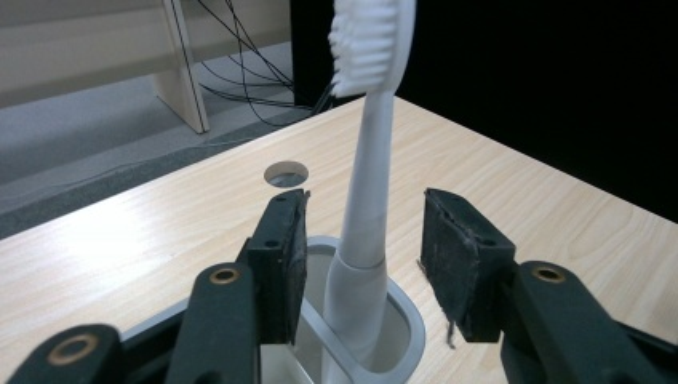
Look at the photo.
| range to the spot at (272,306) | 7 centimetres. |
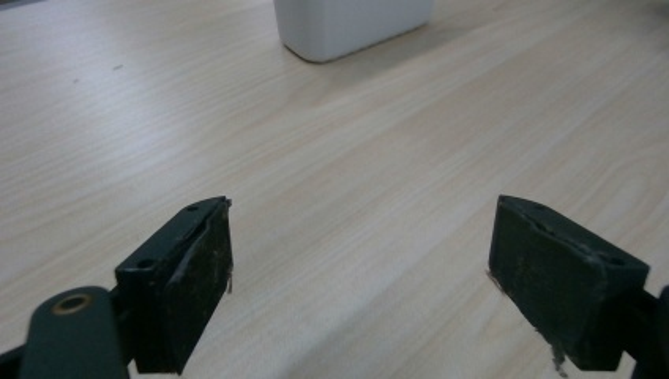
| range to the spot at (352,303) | 16 centimetres. |
